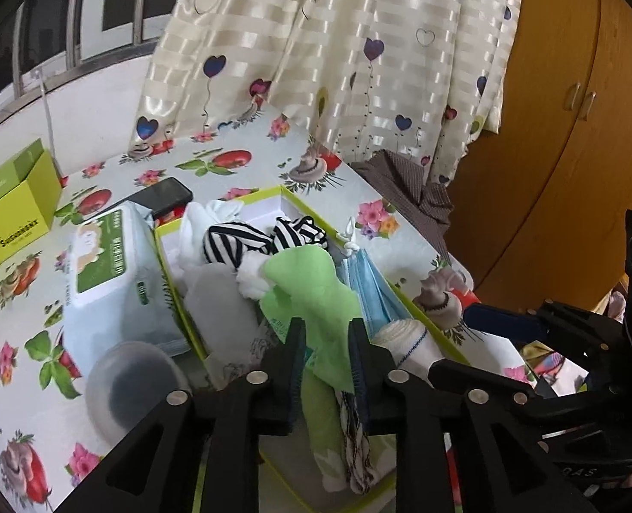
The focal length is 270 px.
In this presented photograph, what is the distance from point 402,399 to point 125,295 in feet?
0.568

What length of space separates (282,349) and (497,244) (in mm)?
961

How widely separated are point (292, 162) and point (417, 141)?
0.488m

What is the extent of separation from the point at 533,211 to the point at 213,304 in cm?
91.8

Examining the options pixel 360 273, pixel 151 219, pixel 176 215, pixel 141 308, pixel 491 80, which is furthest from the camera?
pixel 491 80

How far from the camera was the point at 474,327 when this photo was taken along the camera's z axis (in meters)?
0.152

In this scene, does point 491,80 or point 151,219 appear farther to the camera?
point 491,80

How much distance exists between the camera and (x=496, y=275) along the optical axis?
820mm

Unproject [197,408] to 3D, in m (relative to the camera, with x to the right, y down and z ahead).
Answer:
(-0.037, 0.047, 0.066)

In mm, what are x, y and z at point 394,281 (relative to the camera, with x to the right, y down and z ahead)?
(81, 25, 262)

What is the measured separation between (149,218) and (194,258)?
9.1cm

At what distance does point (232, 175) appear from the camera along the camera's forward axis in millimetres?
370

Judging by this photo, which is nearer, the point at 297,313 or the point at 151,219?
the point at 297,313

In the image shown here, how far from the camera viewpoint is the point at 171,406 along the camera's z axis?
0.061 meters

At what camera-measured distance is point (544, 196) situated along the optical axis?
0.583 metres

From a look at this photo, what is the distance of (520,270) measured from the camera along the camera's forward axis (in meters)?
0.729

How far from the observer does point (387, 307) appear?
0.626 ft

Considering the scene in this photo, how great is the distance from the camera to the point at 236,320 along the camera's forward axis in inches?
6.41

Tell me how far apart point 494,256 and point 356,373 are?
965 millimetres

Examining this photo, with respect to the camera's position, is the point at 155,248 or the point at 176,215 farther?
the point at 176,215

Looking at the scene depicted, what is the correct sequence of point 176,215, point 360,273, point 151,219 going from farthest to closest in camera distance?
1. point 176,215
2. point 151,219
3. point 360,273

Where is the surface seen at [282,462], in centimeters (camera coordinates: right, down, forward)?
(-2.2, 12.8, 12.7)

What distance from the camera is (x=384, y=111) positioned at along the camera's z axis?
630 millimetres
